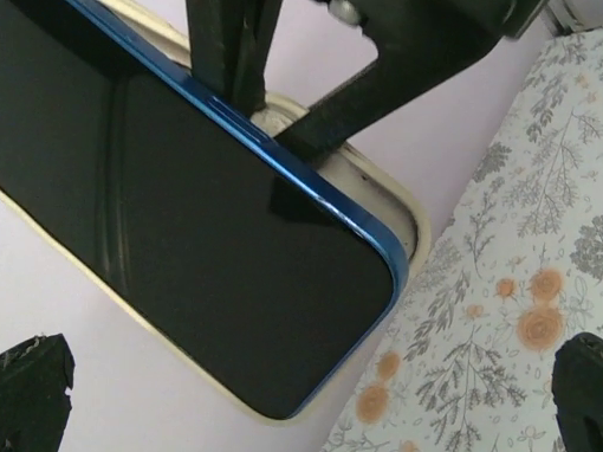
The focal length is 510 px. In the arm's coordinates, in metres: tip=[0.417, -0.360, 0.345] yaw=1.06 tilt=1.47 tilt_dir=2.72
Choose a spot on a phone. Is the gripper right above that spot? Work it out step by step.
Phone: at (248, 263)
Going straight down, the gripper lands: below the image
Offset right in the image ≈ -0.012 m
Offset up in the image ≈ 0.029 m
Image right, in the arm's axes = (cos(yaw), sin(yaw)) = (cos(1.06), sin(1.06)) = (0.489, 0.872)
Image up, in the arm's axes = (-sin(yaw), cos(yaw)) = (-0.872, 0.489)
Move = offset right * image right + offset up * image up = -0.012 * (0.489, 0.872) + 0.029 * (-0.872, 0.489) = (-0.031, 0.004) m
Goal = tip + move = (0.417, -0.360) + (-0.031, 0.004) = (0.386, -0.356) m
Distance to move = sqrt((-0.031)^2 + 0.004^2) = 0.031 m
Lined up (within 0.02 m)? 0.031 >= 0.02, so no
